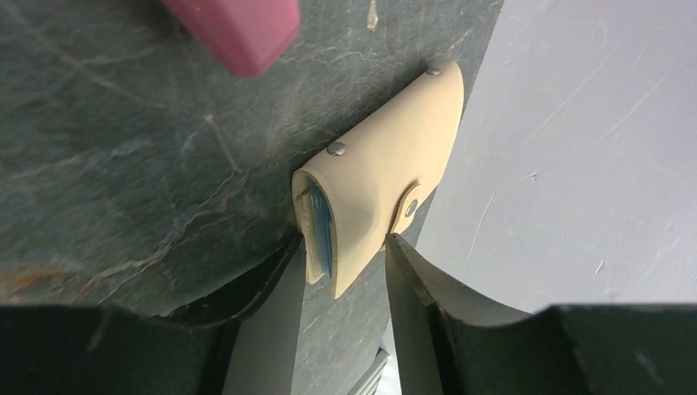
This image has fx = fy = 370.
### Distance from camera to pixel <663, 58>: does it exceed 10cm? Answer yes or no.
Yes.

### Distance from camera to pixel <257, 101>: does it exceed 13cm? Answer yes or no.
No.

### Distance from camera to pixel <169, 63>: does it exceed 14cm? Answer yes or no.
No.

